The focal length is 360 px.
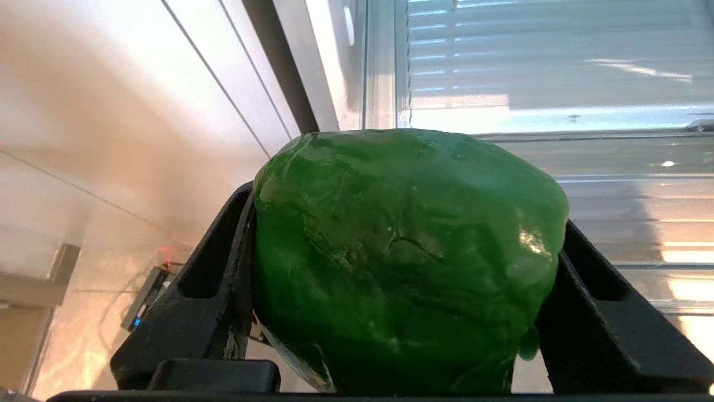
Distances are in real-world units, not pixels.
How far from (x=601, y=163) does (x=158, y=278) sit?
1415 mm

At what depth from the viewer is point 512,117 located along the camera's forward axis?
456mm

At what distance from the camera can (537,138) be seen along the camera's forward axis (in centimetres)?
47.3

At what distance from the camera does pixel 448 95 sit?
436 millimetres

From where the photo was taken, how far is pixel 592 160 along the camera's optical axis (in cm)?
47.1

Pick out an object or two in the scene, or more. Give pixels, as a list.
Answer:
- pepper (407, 252)
- drawer (613, 184)

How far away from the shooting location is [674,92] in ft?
1.362

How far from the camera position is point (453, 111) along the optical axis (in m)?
0.448

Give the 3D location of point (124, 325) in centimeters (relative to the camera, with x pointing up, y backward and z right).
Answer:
(-46.6, -131.1, -87.1)

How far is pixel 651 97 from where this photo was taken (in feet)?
1.372

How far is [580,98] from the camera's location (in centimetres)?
42.8

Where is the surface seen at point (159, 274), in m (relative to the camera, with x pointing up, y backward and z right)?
(-0.280, -1.330, -0.748)
